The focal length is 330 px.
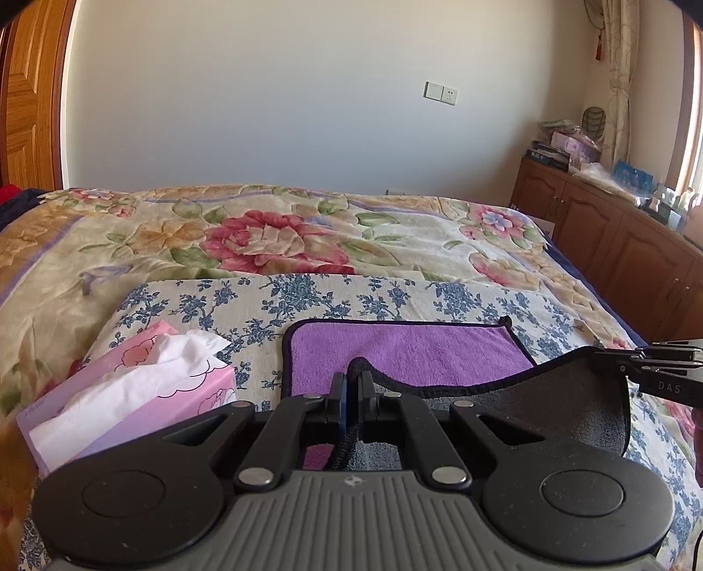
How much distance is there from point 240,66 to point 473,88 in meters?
1.118

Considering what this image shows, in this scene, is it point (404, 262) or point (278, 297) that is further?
point (404, 262)

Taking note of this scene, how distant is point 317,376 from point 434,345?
0.453 ft

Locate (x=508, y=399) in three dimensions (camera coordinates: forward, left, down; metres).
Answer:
(0.217, -0.114, 0.070)

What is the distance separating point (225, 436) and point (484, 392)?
0.204 metres

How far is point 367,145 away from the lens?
1421 millimetres

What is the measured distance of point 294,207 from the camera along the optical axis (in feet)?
2.285

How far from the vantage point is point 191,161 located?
1.297 metres

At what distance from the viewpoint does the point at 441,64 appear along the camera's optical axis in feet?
4.004

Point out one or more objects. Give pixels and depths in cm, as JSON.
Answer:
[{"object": "wooden cabinet", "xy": [610, 231], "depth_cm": 102.5}, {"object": "blue-flowered cloth", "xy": [273, 299], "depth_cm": 38.5}, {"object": "pink tissue box", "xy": [132, 395], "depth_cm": 14.0}, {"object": "purple towel", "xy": [396, 352], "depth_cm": 33.1}, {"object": "flowered blanket", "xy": [264, 237], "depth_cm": 57.7}]

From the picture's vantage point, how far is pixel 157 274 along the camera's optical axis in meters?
0.397

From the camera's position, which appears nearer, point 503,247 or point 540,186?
point 503,247

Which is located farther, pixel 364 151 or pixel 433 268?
pixel 364 151

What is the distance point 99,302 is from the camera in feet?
1.105

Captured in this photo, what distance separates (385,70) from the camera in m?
1.215

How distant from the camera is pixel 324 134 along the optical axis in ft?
4.453

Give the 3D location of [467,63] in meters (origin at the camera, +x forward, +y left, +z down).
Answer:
(1.222, -0.556, -1.189)

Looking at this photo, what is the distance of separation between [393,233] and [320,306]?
361mm
